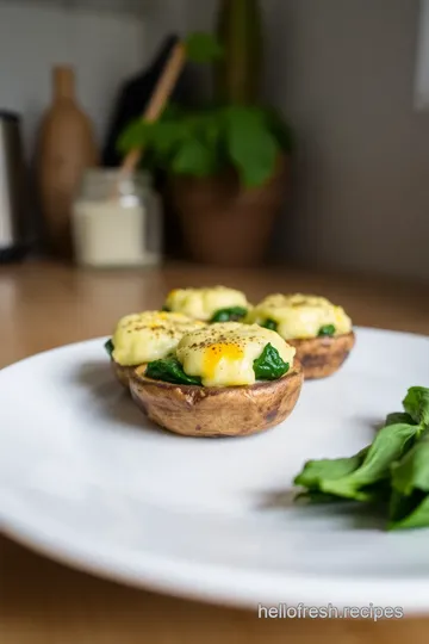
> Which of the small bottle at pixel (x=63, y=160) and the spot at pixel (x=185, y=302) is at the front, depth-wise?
the spot at pixel (x=185, y=302)
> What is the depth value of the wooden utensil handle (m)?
around 1.34 m
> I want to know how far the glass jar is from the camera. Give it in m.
around 1.32 m
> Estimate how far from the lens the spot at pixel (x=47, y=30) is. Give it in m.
around 1.46 m
